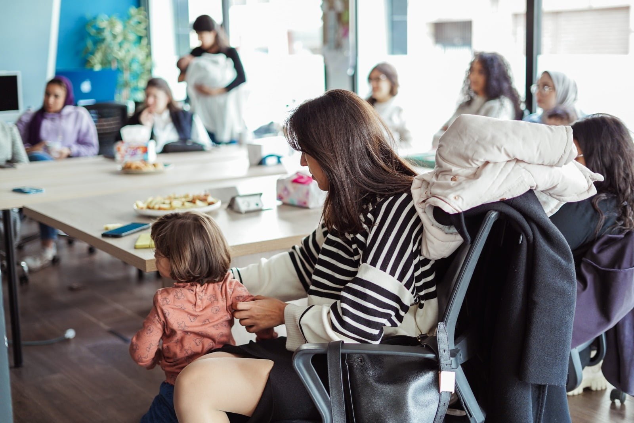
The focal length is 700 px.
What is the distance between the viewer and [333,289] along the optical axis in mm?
1588

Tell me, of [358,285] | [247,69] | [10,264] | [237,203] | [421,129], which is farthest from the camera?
[247,69]

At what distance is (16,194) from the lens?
9.03ft

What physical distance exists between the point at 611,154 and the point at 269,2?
6193 mm

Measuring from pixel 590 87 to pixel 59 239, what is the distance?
3.89 metres

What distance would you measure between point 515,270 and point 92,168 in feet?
8.81

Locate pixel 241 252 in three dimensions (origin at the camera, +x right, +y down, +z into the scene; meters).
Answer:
(-0.21, 0.11, 1.96)

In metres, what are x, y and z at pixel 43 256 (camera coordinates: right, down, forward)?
(-1.73, 0.28, 4.41)

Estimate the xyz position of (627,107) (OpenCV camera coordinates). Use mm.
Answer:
(1895, -632, 4250)

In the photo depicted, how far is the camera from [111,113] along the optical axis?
5.09m

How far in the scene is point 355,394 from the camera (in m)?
1.35

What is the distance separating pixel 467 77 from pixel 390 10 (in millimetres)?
2108

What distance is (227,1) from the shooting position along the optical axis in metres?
7.88

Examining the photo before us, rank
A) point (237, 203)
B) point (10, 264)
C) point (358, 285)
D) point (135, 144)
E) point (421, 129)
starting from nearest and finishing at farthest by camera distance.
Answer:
point (358, 285) < point (237, 203) < point (10, 264) < point (135, 144) < point (421, 129)

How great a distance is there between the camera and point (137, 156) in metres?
3.46

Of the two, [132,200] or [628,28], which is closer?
[132,200]

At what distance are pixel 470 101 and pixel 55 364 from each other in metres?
2.89

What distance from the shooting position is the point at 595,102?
4.44m

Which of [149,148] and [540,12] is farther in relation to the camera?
[540,12]

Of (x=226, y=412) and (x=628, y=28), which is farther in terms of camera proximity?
(x=628, y=28)

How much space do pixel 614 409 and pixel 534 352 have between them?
1326mm

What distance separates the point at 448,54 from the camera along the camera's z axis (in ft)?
19.1

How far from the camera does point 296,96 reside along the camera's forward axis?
7336mm
